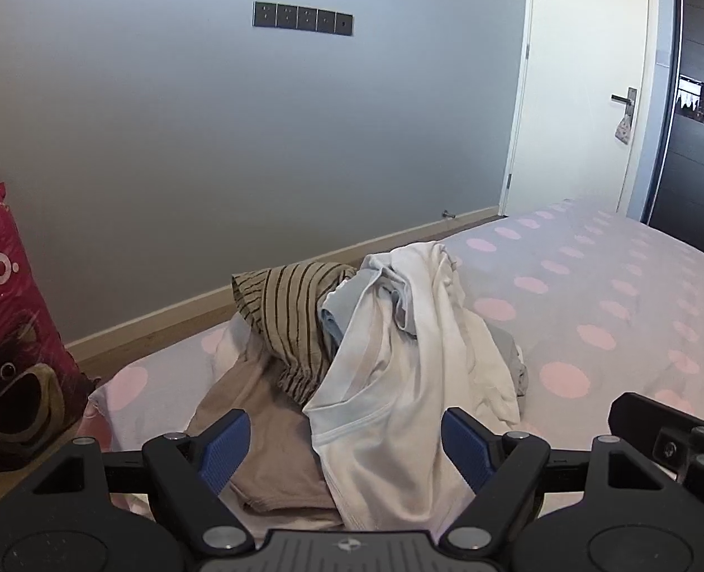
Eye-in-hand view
The point at (96, 84) has a depth from the camera of 0.8 m.
The estimated depth of the point at (374, 47) from the camera is 1.4 m.
Measured from the camera, the closer of the point at (488, 84) and the point at (135, 116) is the point at (135, 116).
